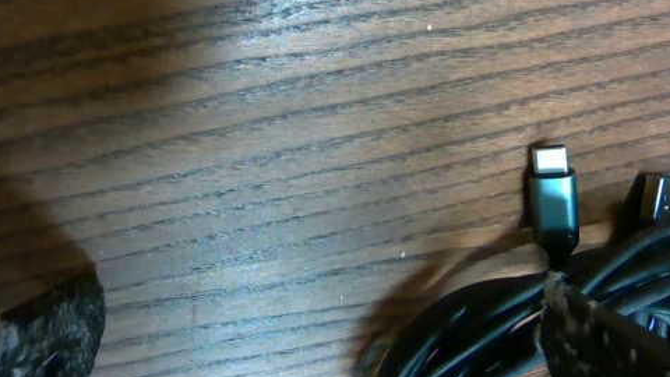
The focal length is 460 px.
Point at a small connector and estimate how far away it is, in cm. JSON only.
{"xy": [552, 179], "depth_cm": 11.9}
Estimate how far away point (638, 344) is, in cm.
6.8
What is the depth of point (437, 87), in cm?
10.4
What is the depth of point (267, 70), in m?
0.090
